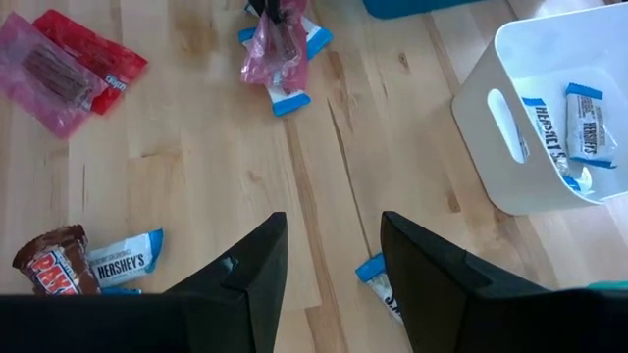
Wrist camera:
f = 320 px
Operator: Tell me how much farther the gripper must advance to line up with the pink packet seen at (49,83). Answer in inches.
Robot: 7.1 inches
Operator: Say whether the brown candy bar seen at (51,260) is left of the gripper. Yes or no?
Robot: yes
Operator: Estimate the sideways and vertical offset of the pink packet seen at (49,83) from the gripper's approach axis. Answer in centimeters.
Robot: 23.4 centimeters left, 3.4 centimeters up
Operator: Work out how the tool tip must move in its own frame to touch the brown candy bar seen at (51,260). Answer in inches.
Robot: 7.0 inches left, 2.6 inches down, 2.9 inches forward
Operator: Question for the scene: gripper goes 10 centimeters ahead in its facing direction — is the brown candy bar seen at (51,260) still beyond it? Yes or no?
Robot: no
